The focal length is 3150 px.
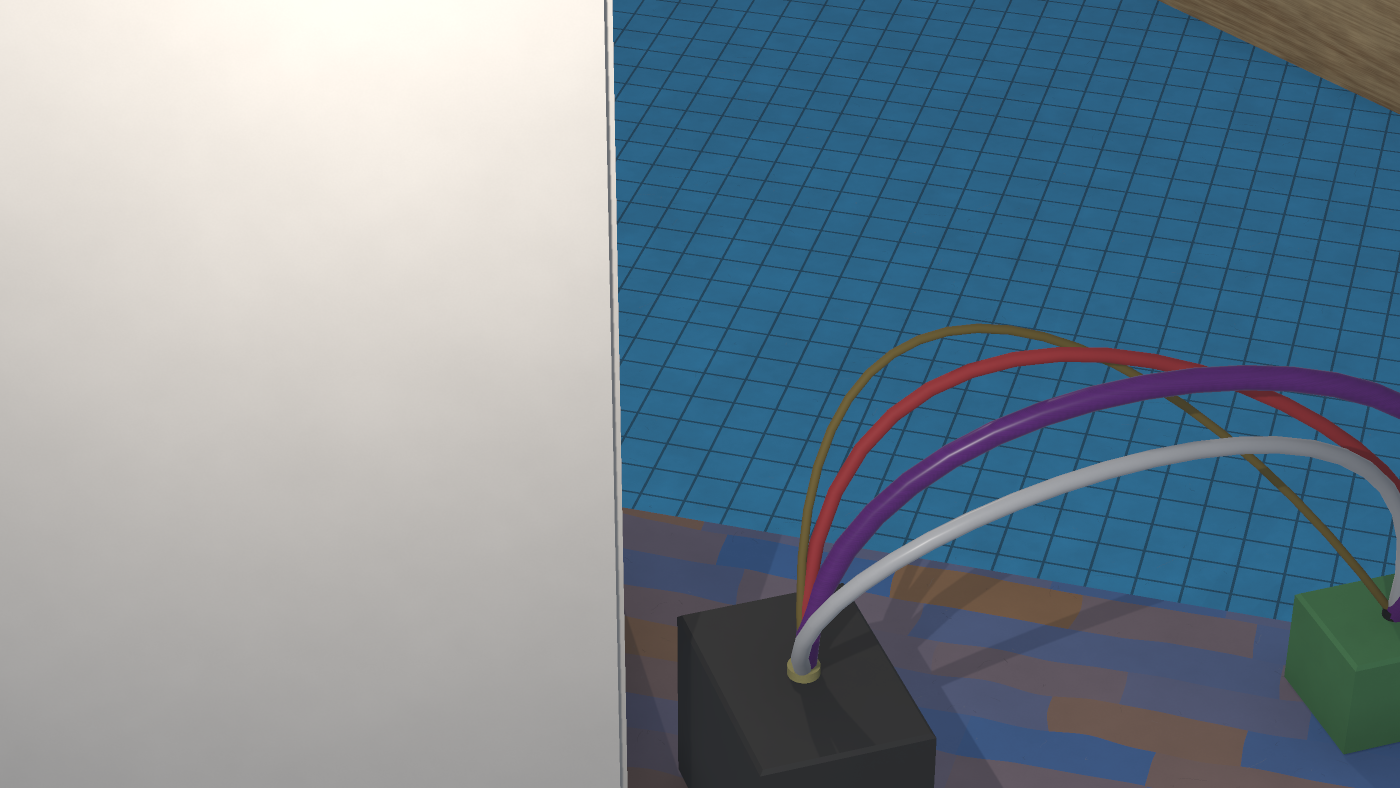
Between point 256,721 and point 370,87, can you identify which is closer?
point 370,87

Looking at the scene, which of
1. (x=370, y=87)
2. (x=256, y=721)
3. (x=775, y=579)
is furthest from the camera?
(x=775, y=579)

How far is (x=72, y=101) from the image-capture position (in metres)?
1.23

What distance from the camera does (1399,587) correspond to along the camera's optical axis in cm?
162.7

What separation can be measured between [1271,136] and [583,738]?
107.17 inches

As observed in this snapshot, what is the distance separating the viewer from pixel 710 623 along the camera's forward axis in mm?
1569

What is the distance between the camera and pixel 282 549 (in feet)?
4.43

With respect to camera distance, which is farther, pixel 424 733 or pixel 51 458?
pixel 424 733

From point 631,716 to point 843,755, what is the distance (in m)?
0.21

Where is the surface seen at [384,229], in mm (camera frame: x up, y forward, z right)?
(66, 1266, -127)

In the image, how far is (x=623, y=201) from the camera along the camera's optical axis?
12.643 ft

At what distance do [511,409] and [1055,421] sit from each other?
0.997 ft

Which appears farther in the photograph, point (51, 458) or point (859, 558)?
point (859, 558)

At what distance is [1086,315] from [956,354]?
0.577 feet

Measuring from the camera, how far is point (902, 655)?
1.71 metres

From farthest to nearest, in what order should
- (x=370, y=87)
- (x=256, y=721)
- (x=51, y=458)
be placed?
(x=256, y=721) → (x=51, y=458) → (x=370, y=87)

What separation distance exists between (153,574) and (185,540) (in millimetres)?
23

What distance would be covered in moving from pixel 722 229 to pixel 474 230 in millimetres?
2535

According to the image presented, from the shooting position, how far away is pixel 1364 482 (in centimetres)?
336.0

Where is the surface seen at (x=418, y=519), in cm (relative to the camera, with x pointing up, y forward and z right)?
(-5.4, 134.7, -12.0)

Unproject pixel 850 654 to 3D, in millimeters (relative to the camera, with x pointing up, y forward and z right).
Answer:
(-128, 1549, 74)

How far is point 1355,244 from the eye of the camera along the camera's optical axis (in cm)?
376.6

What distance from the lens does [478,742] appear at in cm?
141.8
